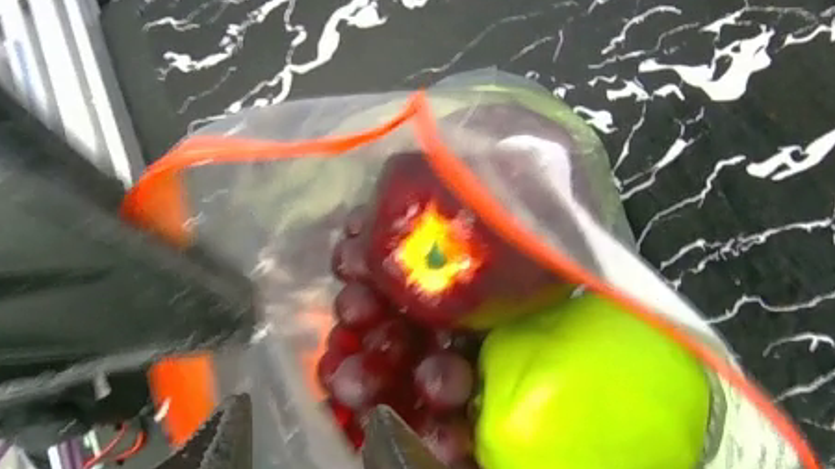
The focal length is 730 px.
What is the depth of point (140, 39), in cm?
51.0
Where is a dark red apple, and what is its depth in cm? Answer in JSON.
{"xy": [431, 249], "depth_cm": 21.4}
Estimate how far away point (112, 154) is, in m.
0.500
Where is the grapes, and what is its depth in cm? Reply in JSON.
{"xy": [379, 354], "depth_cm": 26.5}
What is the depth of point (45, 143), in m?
0.143
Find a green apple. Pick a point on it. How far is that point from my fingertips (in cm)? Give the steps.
Where the fingertips would meet: pixel (301, 416), depth ≈ 14.9 cm
Green apple: pixel (589, 406), depth ≈ 22.4 cm
Ahead = object depth - fingertip depth = 22.4 - 14.9 = 7.5 cm
Right of the fingertips ≈ 8.8 cm
Down from the fingertips ≈ 0.7 cm
Distance = √(ahead² + right² + down²) = √(7.5² + 8.8² + 0.7²) = 11.6 cm
